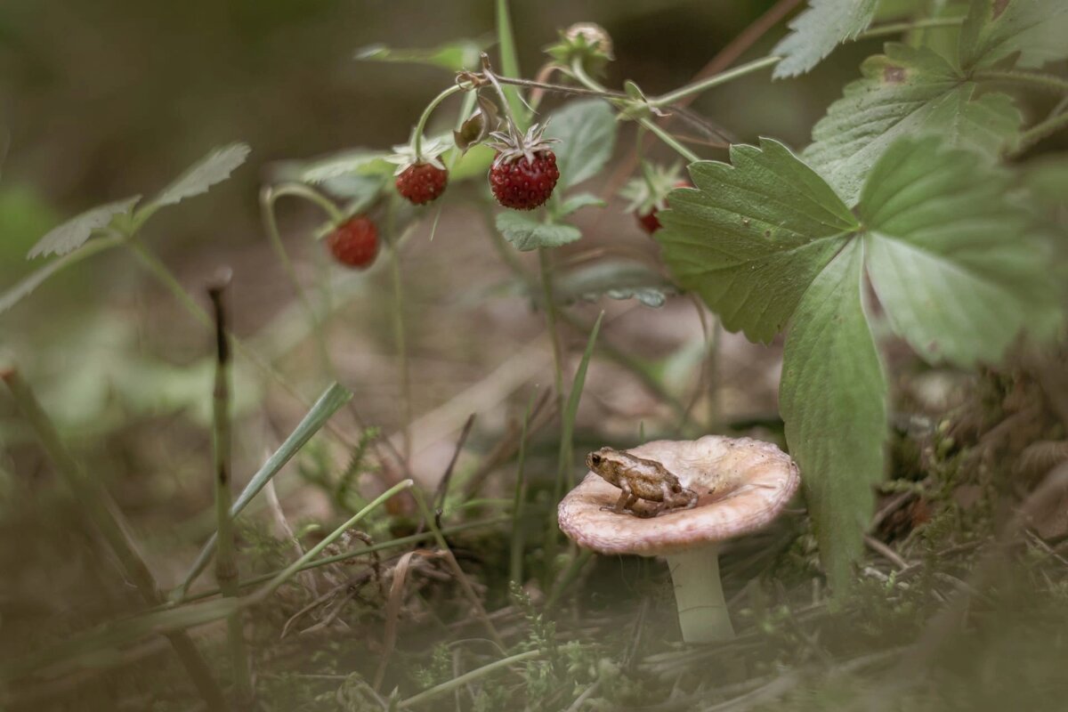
Measure the wild strawberry near column 522, row 169 to the twig near column 226, row 497, straight line. Measure in cm.

7.9 cm

From the image, estimate how long the twig near column 226, row 497 really is. Measure in cm.

7.0 cm

What's the z-distance of the green grass blade near column 272, row 469 from the camera in cm?

22.9 cm

Tell me the width of the green grass blade near column 272, row 469 in the real world. Measure in cm.

0.3 cm

What's the grasp width for the wild strawberry near column 522, row 169 in cm?

1.3 cm

